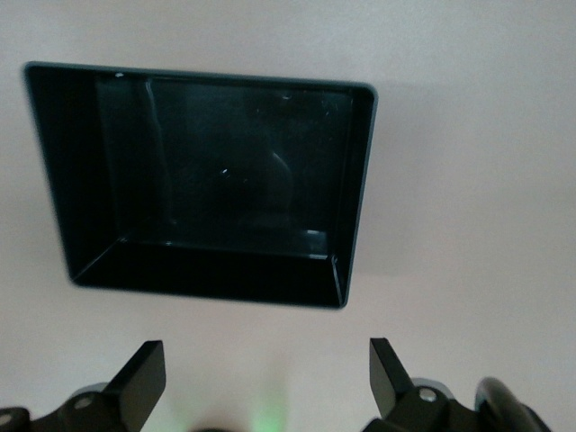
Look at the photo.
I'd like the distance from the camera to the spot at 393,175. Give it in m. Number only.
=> 0.439
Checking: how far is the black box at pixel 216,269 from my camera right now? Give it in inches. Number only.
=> 18.0
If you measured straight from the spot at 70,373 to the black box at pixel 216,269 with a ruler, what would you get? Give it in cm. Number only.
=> 39.9
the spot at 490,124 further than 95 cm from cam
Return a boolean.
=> false
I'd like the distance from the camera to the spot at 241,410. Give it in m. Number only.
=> 0.626
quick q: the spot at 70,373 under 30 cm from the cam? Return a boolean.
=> false
